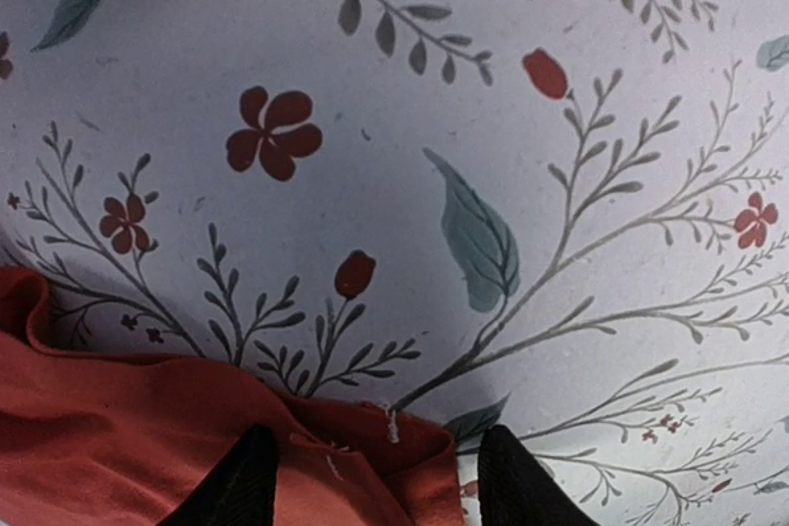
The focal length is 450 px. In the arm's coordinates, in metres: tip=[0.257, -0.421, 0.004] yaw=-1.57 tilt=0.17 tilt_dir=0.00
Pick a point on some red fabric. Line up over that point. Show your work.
Red fabric: at (82, 447)
Spot straight below the gripper: (378, 447)
Offset right in the image ≈ -0.074 m
Offset up in the image ≈ -0.003 m
Image right, in the arm's axes = (cos(yaw), sin(yaw)) = (cos(-1.57), sin(-1.57)) = (0.001, -1.000)
Image up, in the arm's axes = (-sin(yaw), cos(yaw)) = (1.000, 0.001)
Move = offset right * image right + offset up * image up = -0.074 * (0.001, -1.000) + (-0.003) * (1.000, 0.001) = (-0.003, 0.074) m
Goal = tip + move = (0.257, -0.421) + (-0.003, 0.074) = (0.254, -0.347) m
Distance to move = sqrt((-0.003)^2 + 0.074^2) = 0.074 m
Lined up already (within 0.02 m)? 0.074 >= 0.02, so no
